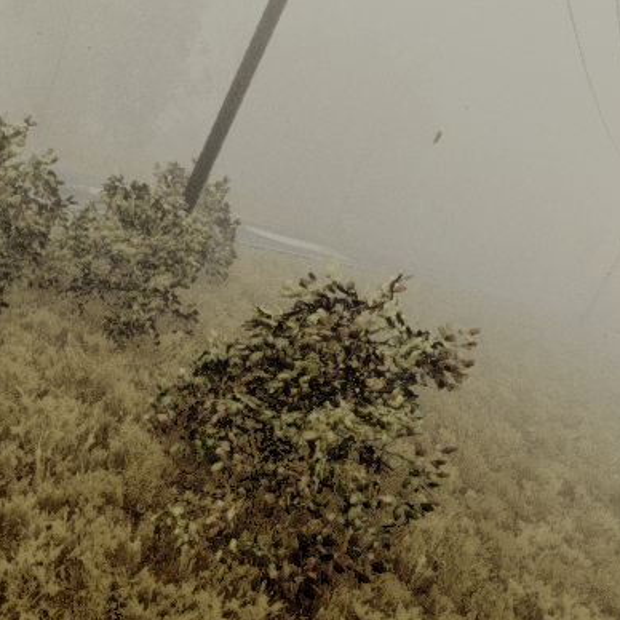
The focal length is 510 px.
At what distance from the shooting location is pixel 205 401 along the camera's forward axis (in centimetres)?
529

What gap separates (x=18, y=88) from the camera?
24931 millimetres

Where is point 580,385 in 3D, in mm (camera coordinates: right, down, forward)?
(8939, 2552, 17531)

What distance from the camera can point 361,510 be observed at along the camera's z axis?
4.13 m

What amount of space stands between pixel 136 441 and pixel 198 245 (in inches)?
145

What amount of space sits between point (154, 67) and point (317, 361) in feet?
101

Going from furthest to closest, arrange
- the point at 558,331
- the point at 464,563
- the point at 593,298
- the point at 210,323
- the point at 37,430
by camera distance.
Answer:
the point at 593,298 > the point at 558,331 > the point at 210,323 > the point at 464,563 > the point at 37,430

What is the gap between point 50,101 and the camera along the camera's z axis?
82.5ft

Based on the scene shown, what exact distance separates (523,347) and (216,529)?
2021 cm

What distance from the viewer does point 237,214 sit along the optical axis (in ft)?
88.7

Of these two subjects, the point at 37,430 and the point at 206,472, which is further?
the point at 206,472

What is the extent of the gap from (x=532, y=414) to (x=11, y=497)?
11.9 metres

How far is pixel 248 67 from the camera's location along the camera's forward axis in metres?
8.04

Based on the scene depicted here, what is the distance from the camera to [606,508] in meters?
8.88

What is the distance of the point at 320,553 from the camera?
14.0 feet

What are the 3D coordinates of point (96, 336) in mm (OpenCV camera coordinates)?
(-3109, 386, 7216)

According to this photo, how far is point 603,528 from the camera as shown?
8.19 m

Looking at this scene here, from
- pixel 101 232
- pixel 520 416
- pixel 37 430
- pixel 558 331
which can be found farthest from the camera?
pixel 558 331

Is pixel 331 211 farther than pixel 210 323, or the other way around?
pixel 331 211

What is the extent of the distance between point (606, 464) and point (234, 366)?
375 inches

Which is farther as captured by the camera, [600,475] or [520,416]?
[520,416]
